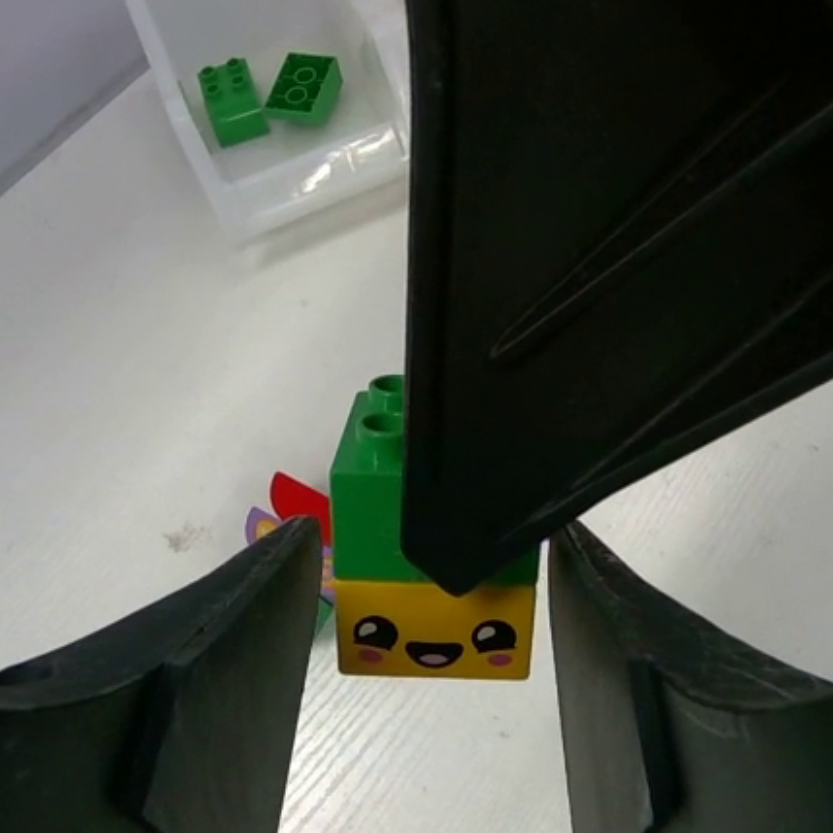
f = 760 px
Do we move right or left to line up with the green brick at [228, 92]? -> left
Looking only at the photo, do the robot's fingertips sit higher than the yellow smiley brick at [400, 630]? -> yes
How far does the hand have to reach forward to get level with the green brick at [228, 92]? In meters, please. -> 0.370 m
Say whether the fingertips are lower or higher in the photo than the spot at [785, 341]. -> lower
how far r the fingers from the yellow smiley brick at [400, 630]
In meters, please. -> 0.028 m
